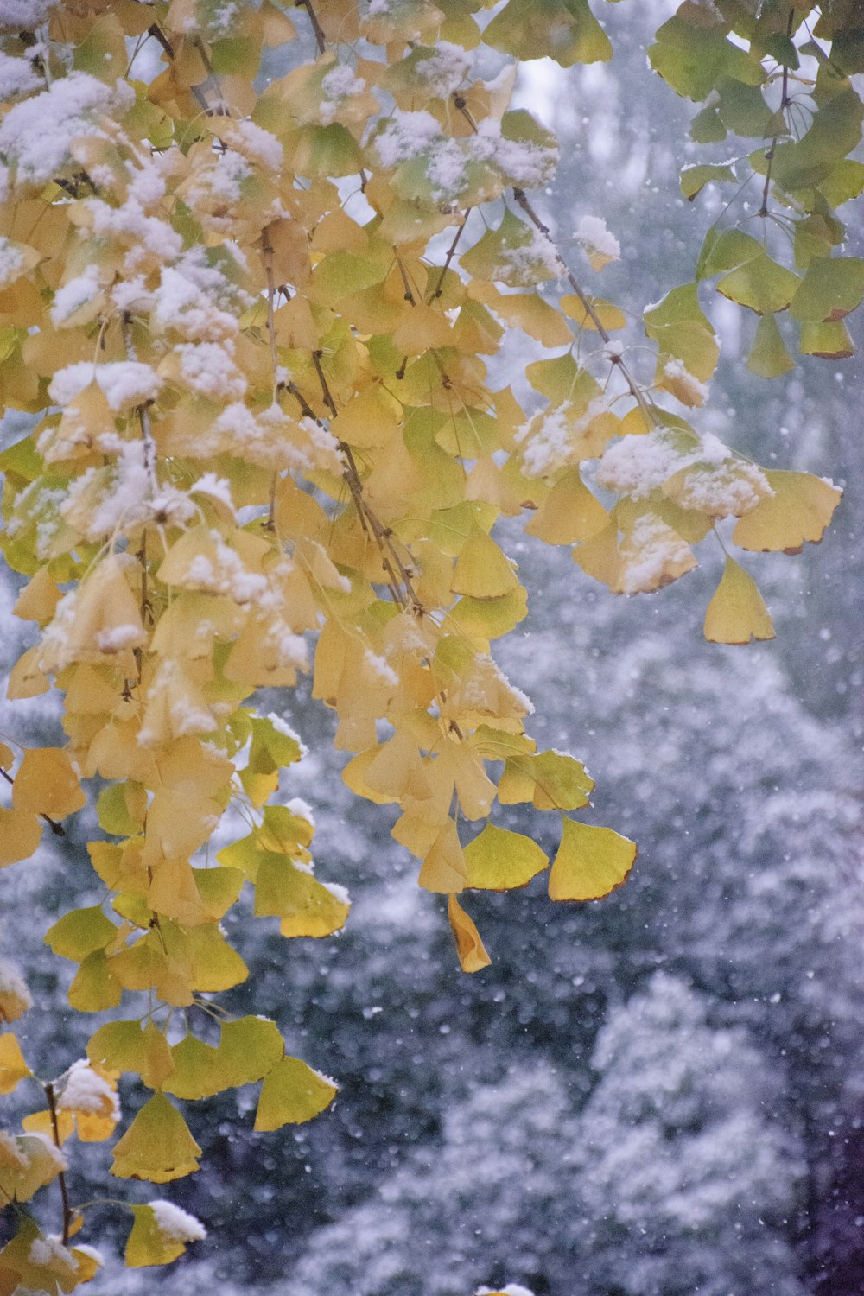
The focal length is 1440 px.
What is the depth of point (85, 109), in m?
0.89
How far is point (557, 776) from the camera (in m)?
1.12
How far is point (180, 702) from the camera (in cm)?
82.2
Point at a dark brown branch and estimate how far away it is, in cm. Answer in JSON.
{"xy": [588, 308], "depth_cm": 100.0}
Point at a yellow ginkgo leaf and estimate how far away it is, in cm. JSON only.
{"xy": [96, 621], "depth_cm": 79.5}
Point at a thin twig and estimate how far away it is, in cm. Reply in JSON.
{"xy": [776, 132], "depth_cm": 110.1}
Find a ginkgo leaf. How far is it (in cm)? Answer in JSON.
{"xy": [789, 513], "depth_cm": 95.9}
